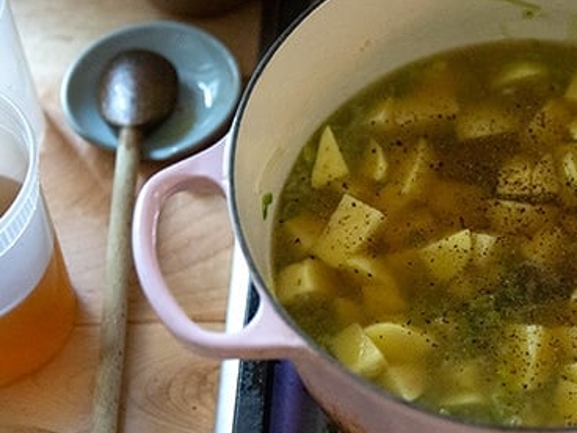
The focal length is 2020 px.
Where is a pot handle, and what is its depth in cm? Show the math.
Pixel: (154, 281)
Opposite edges: (157, 173), (239, 356)
Apparent span = sqrt((239 - 157)**2 + (356 - 173)**2) = 201 px
Real span ~ 8.1 cm
Depth = focal length * real span / apparent span = 2020 * 8.1 / 201 = 81.4 cm
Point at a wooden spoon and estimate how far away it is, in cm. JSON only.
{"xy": [132, 116], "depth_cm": 103.1}
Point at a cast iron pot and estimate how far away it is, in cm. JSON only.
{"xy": [491, 13], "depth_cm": 100.5}
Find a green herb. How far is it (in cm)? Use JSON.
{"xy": [511, 0], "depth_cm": 99.8}
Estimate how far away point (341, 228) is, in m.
0.946
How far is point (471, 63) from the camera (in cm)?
101.8
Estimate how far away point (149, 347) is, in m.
0.986
